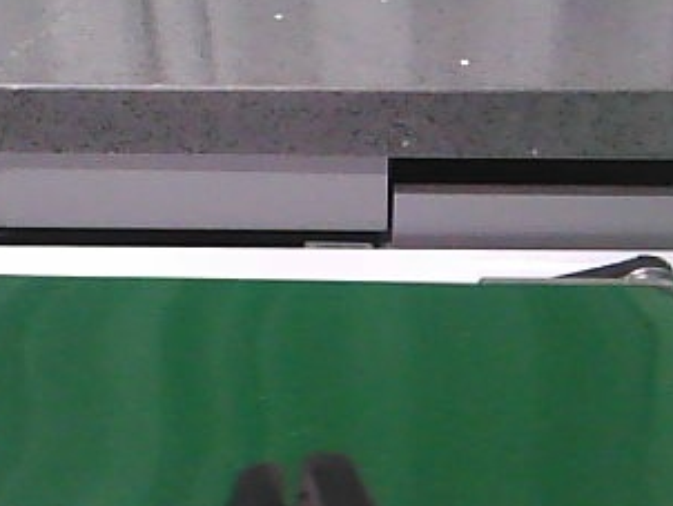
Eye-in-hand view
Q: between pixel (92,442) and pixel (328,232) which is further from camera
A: pixel (328,232)
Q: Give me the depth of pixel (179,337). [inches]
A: around 15.4 inches
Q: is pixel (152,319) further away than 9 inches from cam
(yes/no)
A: yes
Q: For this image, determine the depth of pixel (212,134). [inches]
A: around 23.1 inches
